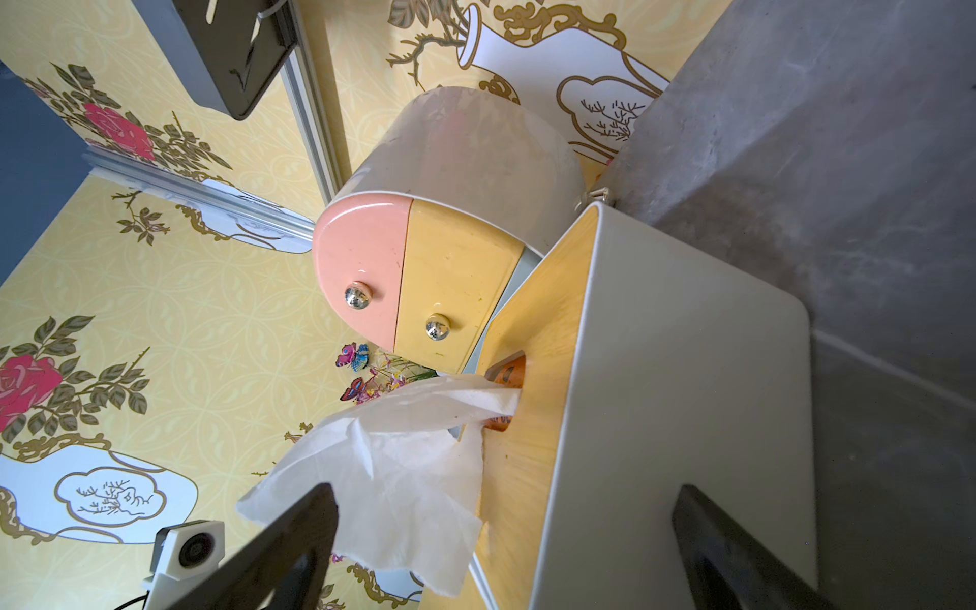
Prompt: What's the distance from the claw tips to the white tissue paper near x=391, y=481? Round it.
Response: Around 0.05 m, I'd say.

